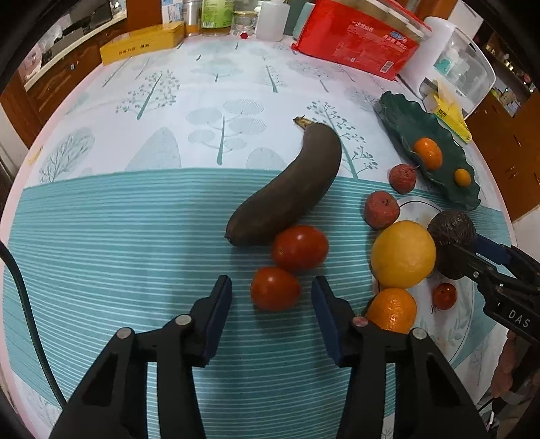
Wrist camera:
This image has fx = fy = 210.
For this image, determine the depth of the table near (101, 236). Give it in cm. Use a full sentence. The camera sees the table near (101, 236) at a depth of 12cm.
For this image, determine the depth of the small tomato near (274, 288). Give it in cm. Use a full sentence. The camera sees the small tomato near (274, 288) at a depth of 11cm.
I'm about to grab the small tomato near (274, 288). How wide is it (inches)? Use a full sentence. The small tomato near (274, 288) is approximately 1in in width.
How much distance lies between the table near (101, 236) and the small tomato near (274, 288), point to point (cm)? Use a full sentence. The distance of the table near (101, 236) from the small tomato near (274, 288) is about 13cm.
